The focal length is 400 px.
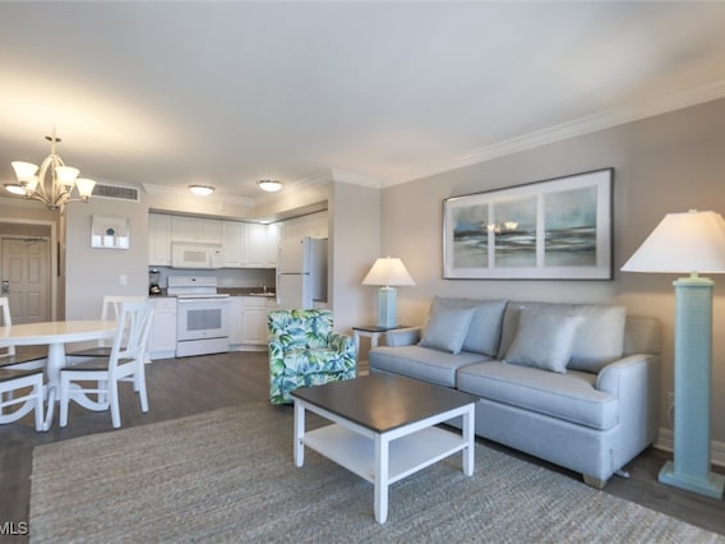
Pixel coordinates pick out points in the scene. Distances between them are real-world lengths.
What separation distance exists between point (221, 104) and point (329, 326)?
2132 mm

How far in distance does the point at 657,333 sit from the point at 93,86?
158 inches

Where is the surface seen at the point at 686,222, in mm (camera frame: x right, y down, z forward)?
(1733, -264, 2205)

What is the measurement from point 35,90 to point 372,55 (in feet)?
7.22

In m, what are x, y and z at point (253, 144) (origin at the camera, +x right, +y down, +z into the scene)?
(-1.02, -1.18, 3.67)

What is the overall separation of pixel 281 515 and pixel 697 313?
7.93 ft

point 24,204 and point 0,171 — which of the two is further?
point 24,204

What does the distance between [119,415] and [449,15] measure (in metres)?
3.54

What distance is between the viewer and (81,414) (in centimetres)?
323

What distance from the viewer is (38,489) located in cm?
203

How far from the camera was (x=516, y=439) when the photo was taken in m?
2.53

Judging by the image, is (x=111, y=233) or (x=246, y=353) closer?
(x=111, y=233)

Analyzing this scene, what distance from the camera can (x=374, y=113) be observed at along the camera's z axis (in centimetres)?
298

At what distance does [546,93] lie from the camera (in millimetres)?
2709

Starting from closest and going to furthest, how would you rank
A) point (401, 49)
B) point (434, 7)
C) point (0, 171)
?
1. point (434, 7)
2. point (401, 49)
3. point (0, 171)

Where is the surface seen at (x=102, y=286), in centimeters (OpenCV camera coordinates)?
(-333, 19, 498)

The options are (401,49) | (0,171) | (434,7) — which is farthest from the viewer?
(0,171)

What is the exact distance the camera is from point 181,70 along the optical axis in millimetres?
2335

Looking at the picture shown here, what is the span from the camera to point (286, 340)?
3503 millimetres

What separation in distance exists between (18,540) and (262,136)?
118 inches

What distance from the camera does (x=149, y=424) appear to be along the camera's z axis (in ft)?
9.81

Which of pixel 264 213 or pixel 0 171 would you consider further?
pixel 264 213

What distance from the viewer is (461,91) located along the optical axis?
265 centimetres
